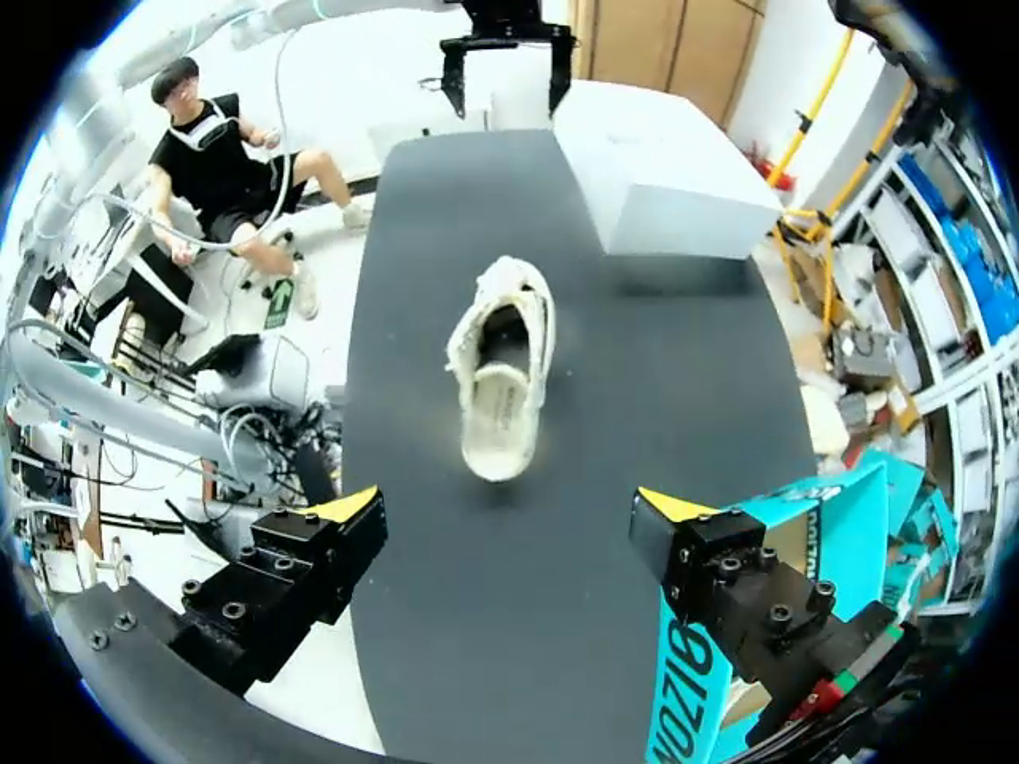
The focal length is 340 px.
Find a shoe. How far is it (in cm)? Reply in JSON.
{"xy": [500, 349], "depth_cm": 41.4}
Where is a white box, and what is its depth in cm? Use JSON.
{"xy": [624, 166], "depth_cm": 34.2}
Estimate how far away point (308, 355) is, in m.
1.189
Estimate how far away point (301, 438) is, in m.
0.987
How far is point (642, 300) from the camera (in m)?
0.442
